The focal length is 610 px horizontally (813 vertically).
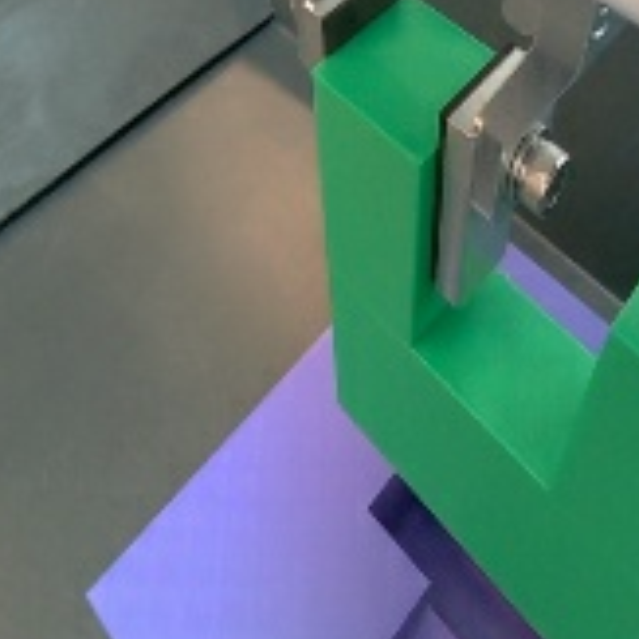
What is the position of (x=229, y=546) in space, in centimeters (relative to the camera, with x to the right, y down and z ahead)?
(-3.7, 7.0, 25.4)

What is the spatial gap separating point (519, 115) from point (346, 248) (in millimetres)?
55

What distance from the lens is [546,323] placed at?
15.2cm

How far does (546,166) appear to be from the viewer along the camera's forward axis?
10.7cm

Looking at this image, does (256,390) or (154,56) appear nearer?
(256,390)

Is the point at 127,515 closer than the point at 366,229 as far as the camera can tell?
No

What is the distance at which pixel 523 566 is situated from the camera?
0.518 ft

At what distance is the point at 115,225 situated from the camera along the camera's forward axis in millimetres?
416

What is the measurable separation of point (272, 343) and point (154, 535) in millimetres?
125

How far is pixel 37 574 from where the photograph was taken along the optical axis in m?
0.313

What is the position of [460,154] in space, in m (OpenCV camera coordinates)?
(0.026, -0.023, 0.112)

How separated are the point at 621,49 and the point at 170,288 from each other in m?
0.275

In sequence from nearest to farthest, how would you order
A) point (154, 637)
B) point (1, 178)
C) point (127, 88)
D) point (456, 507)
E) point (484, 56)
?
point (484, 56) < point (456, 507) < point (154, 637) < point (1, 178) < point (127, 88)

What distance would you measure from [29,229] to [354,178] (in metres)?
0.351

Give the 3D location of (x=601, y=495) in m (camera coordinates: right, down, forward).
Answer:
(0.056, 0.026, 0.116)

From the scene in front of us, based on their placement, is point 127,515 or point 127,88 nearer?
point 127,515

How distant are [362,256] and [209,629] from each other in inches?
5.79

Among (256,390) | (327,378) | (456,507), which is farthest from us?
(256,390)

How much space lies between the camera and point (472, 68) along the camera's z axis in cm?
12.3

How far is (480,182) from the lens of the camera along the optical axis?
114mm

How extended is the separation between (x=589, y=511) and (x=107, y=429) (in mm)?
284

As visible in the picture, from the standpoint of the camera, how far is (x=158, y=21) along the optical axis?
1.522 feet

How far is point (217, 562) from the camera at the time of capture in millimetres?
251
